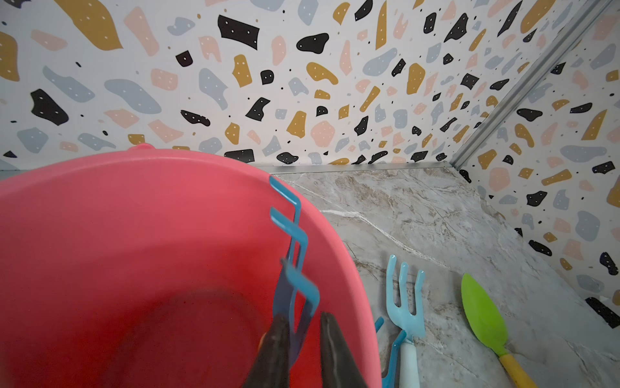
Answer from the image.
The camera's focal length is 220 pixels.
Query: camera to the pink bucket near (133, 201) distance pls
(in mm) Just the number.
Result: 147
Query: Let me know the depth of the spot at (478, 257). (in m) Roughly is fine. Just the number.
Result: 0.43
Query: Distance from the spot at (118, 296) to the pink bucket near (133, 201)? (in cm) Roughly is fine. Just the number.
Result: 9
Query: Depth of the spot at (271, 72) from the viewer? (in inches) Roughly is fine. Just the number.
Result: 13
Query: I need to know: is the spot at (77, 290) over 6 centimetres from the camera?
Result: yep
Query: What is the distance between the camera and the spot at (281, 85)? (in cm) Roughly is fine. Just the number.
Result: 35
